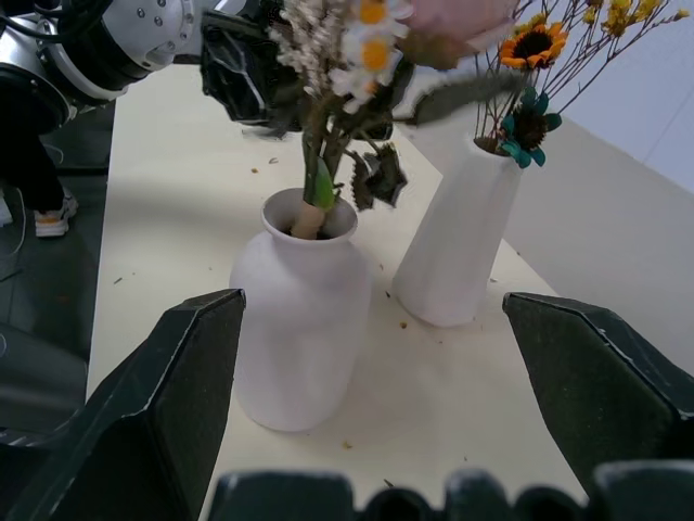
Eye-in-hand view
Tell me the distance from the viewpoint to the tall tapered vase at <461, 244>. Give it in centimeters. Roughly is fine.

30

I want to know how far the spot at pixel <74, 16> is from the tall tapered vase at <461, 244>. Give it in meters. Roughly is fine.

0.29

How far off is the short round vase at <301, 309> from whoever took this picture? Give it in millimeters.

200

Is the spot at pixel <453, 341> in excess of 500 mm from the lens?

no

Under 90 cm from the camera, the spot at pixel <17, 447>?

yes

